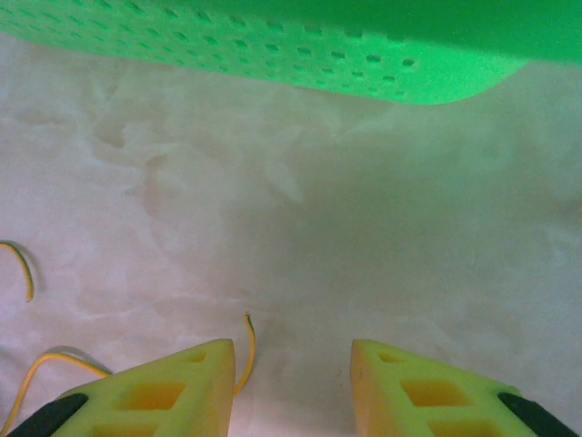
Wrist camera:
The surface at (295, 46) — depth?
I'd say 7.5 cm.
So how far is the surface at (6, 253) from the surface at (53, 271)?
Just about 2.2 cm.
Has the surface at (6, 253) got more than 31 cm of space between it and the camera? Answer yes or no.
No.
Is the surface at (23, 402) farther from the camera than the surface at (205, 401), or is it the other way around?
The surface at (23, 402) sits farther back.
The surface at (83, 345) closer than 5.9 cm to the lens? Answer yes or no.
No.
